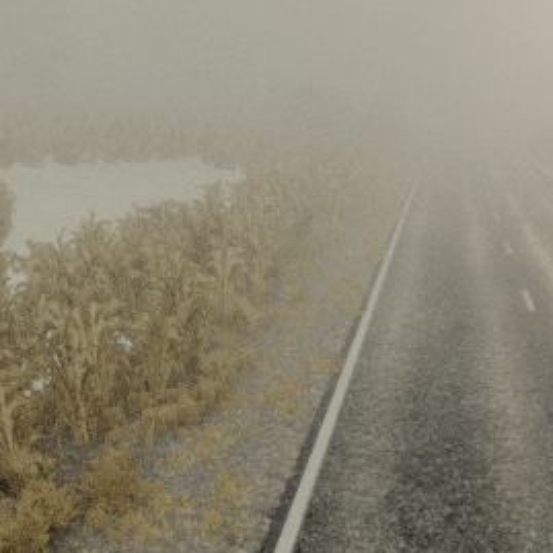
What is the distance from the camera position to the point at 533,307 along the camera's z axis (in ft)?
48.7

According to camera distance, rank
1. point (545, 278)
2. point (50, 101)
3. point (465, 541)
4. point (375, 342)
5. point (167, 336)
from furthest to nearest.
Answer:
point (50, 101), point (545, 278), point (375, 342), point (167, 336), point (465, 541)

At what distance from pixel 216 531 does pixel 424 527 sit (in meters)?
2.27

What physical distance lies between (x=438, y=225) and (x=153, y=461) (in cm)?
1768

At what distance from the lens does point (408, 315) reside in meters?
13.8

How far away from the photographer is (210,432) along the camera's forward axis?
8.97m

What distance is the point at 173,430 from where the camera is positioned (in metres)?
9.01

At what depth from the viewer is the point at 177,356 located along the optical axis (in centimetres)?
1052

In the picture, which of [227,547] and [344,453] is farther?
[344,453]

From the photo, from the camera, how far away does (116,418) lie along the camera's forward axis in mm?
9020

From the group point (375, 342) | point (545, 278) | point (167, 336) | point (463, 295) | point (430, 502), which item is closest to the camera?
point (430, 502)

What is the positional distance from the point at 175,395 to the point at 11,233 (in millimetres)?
12965

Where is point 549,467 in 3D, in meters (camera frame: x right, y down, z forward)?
(3.60, 2.50, 7.99)

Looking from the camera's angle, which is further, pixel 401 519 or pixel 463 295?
pixel 463 295

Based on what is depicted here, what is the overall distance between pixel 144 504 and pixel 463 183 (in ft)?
102

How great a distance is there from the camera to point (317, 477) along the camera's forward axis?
7.74 metres

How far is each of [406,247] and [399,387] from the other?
33.8ft

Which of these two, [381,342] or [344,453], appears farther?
[381,342]

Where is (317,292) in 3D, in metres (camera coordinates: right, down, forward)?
(1.02, 0.46, 15.58)

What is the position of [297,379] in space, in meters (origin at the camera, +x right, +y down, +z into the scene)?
(0.35, 1.67, 10.43)

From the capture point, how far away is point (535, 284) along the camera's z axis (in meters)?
16.8
